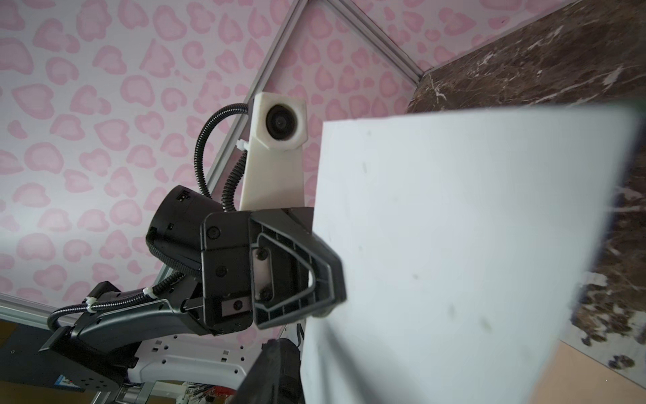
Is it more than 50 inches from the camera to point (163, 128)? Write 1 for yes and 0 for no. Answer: 0
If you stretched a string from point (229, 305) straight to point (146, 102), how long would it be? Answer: Around 25.5 inches.
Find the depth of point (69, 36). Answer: Around 20.3 inches.
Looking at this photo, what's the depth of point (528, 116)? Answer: Around 1.3 inches.
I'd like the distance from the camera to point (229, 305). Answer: Around 5.6 inches.
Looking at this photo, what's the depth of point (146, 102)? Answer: Around 22.5 inches.
